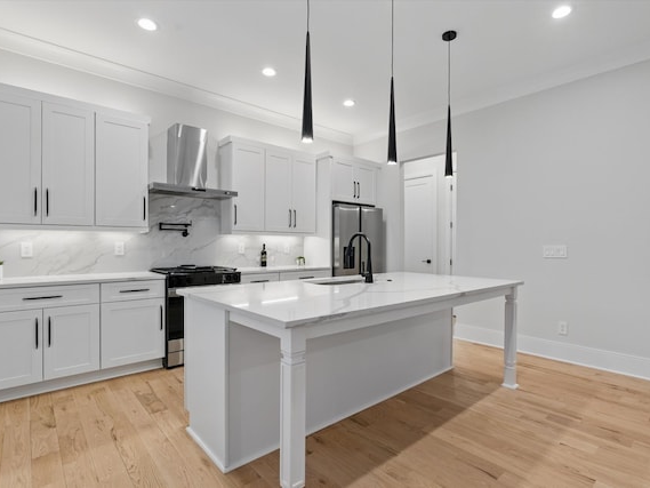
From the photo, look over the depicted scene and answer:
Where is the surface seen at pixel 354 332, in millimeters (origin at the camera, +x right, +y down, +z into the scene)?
(199, 586, 2348)

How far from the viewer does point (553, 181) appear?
3.52 m

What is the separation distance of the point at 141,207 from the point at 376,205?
318 centimetres

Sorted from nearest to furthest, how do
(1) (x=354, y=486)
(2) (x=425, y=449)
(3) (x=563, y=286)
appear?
1. (1) (x=354, y=486)
2. (2) (x=425, y=449)
3. (3) (x=563, y=286)

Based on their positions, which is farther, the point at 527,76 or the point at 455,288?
the point at 527,76

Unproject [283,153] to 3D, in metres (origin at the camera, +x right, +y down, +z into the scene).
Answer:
(-0.51, -1.14, 4.46)

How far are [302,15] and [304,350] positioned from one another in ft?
8.09

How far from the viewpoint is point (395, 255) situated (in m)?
5.14

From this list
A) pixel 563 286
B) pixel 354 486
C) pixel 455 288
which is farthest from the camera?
pixel 563 286

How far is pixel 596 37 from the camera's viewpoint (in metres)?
2.87

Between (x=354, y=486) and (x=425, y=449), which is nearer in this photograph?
(x=354, y=486)

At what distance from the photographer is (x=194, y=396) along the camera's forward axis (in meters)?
2.07

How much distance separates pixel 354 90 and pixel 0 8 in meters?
2.99

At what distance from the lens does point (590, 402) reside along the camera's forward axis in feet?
8.34

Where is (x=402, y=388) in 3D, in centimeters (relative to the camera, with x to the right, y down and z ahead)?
(61, 113, 275)

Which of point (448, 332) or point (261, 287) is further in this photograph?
point (448, 332)

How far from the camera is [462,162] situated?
4239 mm

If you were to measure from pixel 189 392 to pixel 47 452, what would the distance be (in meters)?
0.76

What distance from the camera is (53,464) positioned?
185 cm

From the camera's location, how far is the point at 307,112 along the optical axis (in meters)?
2.03

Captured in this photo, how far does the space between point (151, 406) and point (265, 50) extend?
302cm

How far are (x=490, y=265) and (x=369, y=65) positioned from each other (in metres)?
2.52

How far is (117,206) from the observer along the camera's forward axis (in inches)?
127
